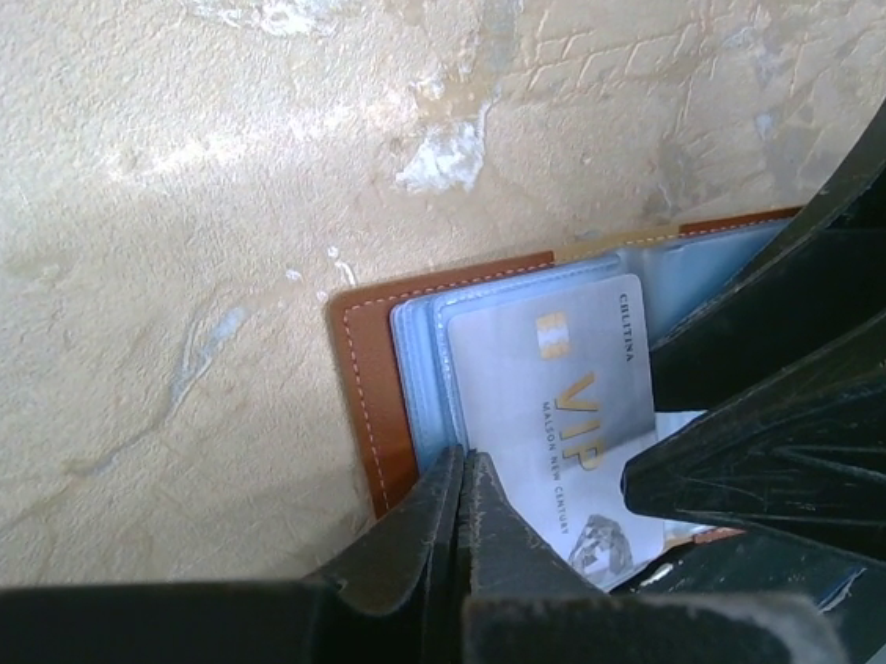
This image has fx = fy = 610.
Quick check: fingertips to the card holder at column 369, row 393, along the approach axis, how far in m? A rough figure will do.

0.01 meters

If I'm looking through this camera, how far away is the silvery-blue credit card at column 558, row 397 in m? A rough figure will do.

0.15 meters

Is the tool tip left of the card holder at column 369, row 393? True or false?

False

Relative to my gripper, is the silvery-blue credit card at column 558, row 397 on the left or the right?

Right

